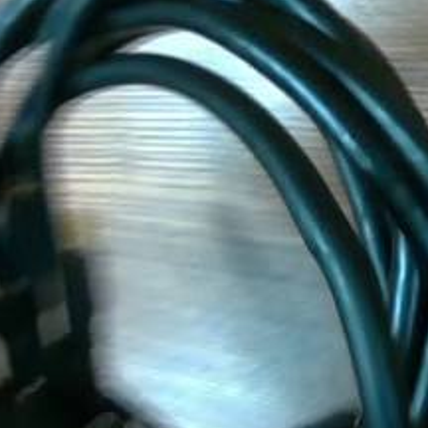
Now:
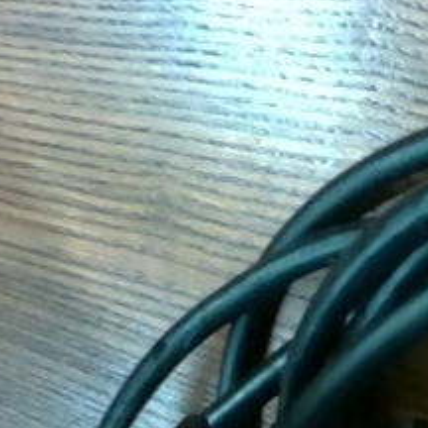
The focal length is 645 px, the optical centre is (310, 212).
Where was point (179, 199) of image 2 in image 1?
[132, 150]
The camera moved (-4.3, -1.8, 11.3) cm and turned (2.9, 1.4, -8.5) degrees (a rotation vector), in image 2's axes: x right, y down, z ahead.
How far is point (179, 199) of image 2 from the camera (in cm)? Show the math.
In image 1: (132, 150)
Lens distortion: small
With the camera's turn undone = (132, 150) rotated by (-2.9, -1.4, 8.5) degrees = (125, 156)
Disparity in x = 125 - 179 = -54 px
Pixels from centre = 125 - 310 = -185 px
Depth = (focal length * move right - pixels from centre * move ahead) / disparity = (645 * (-4.3) - (-185) * 11.3) / (-54) = (-2773.5 - (-2090.5)) / (-54) = -683 / (-54) = 12.6 cm
